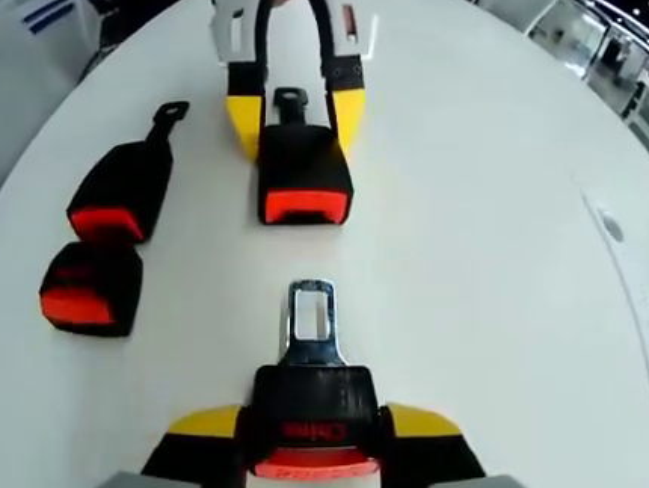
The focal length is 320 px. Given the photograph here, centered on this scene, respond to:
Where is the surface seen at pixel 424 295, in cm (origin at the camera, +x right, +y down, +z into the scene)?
(5.5, 2.7, 16.7)

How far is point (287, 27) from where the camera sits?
0.40 m

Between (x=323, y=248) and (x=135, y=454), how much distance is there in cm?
14.4

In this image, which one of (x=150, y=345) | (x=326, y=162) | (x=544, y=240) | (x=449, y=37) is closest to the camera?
(x=150, y=345)

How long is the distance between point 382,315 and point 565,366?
13.2cm

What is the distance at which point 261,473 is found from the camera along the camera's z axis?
0.312 feet

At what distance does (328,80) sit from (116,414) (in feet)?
0.70

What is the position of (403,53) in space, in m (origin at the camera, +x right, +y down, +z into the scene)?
(0.114, -0.265, 0.379)

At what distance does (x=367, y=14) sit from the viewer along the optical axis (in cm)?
15.6

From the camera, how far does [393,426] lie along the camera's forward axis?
87mm

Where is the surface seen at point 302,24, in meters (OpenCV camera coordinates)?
(-0.027, -0.344, 0.415)

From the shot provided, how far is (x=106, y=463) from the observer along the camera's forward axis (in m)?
0.09

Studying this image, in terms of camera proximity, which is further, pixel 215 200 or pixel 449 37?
pixel 449 37

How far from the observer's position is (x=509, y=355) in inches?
5.95

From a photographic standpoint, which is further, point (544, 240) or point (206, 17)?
point (206, 17)

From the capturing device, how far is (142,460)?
0.328 feet

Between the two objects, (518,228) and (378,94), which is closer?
(518,228)

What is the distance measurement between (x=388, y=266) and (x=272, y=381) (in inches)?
3.56

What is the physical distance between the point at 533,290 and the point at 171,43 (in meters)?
0.51

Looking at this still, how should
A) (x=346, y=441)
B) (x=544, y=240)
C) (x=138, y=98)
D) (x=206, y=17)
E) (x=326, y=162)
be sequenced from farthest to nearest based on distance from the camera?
(x=206, y=17) > (x=138, y=98) > (x=544, y=240) > (x=326, y=162) > (x=346, y=441)

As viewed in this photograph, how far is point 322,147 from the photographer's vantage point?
181 mm

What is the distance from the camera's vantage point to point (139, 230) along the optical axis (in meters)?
0.15

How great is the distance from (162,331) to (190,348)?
0.02m
